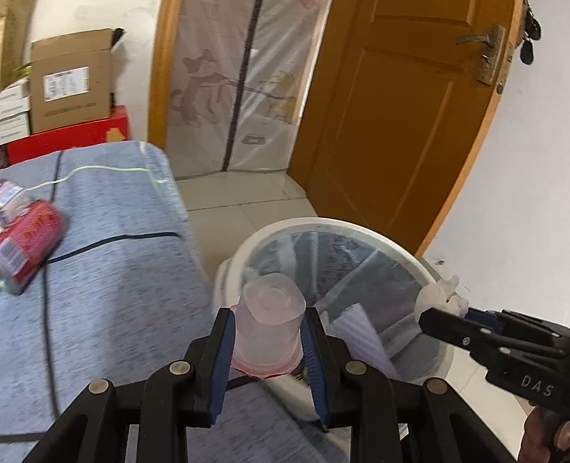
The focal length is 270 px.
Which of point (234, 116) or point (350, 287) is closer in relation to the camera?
point (350, 287)

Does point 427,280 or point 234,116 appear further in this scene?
point 234,116

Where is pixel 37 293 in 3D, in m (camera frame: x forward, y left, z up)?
(0.158, 0.210, -0.051)

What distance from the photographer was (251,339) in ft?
0.425

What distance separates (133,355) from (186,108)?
122.2cm

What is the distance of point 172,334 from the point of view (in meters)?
0.175

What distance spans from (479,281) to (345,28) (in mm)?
1267

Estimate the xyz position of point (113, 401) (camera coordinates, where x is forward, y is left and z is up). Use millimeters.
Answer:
(57, 49, -49)

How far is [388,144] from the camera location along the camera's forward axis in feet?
2.788

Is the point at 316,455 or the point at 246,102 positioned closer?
the point at 316,455

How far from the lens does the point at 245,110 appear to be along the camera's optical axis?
4.223ft

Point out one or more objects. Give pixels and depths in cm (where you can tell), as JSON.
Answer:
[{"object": "small purple-and-white carton", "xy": [3, 197]}, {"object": "red drink can", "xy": [27, 253]}, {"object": "translucent pink plastic cup", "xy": [269, 325], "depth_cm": 13.6}, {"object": "zipped translucent door curtain", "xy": [245, 65], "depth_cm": 112.4}, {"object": "orange wooden door", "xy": [406, 88], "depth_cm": 73.7}]

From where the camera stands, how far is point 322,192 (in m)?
1.309

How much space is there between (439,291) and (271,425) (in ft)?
0.477

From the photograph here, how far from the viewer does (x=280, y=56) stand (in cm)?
117.3

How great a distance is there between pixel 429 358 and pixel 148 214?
337 mm

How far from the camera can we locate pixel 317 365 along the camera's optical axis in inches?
3.21

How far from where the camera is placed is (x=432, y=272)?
1089mm
